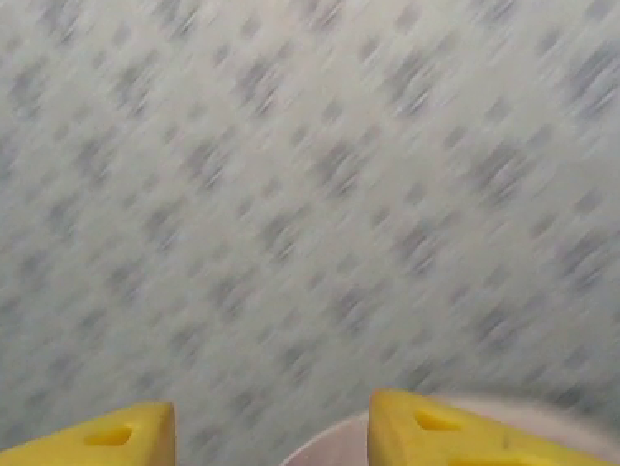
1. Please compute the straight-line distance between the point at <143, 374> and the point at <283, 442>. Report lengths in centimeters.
16.3
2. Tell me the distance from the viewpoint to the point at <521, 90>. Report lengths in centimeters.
42.8
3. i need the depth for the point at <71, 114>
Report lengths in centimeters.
55.9
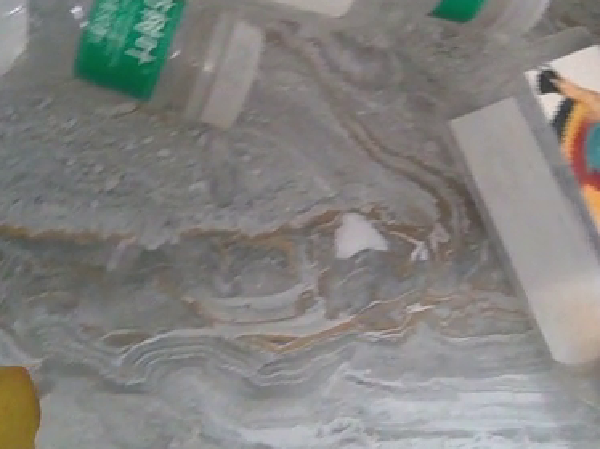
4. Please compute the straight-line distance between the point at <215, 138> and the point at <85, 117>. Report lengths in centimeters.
4.9
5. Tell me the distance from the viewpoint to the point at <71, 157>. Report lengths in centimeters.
23.2
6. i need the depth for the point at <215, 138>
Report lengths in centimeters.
24.7
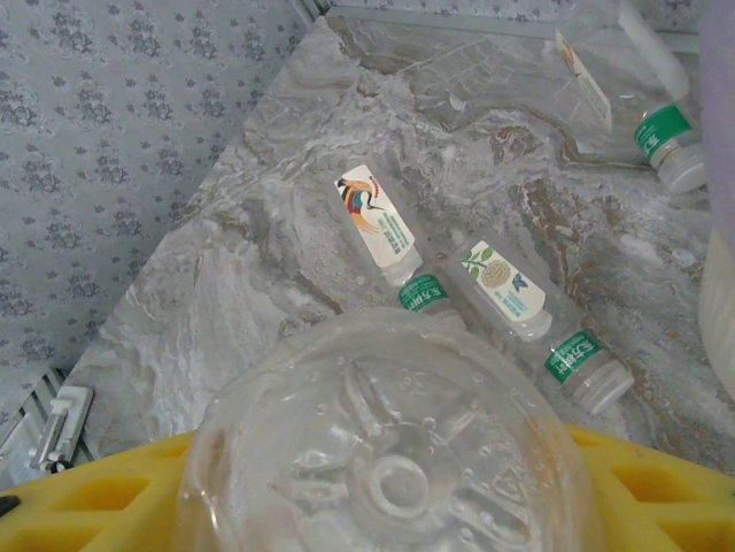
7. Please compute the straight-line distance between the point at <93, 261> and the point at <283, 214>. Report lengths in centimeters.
32.8
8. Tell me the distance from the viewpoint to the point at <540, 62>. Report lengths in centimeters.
48.9
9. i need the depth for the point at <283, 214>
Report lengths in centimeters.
58.2
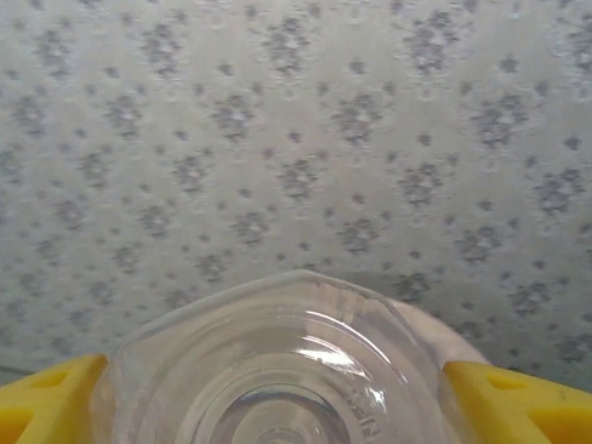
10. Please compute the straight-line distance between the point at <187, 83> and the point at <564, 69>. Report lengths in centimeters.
31.3
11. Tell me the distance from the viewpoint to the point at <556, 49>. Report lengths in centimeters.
35.4
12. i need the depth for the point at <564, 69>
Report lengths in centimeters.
36.1
